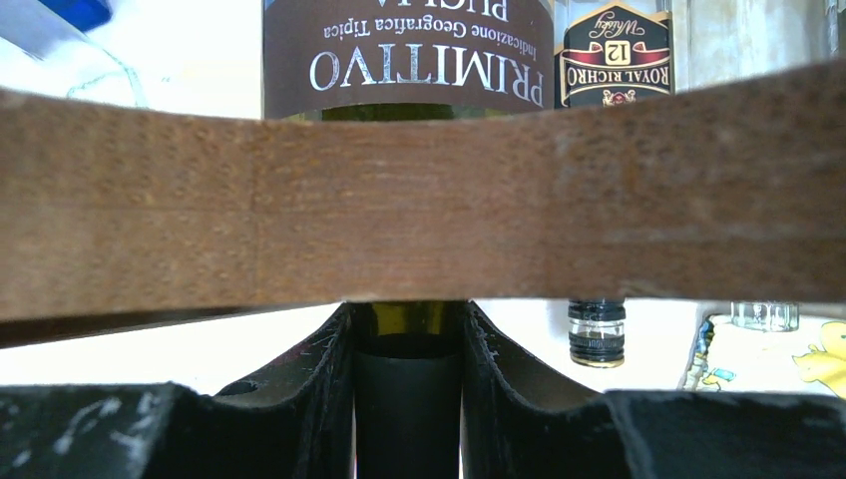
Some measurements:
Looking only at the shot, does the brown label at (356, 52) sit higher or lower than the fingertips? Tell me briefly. The brown label at (356, 52) is higher in the shot.
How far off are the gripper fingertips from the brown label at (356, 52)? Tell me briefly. 8.8 cm, roughly.
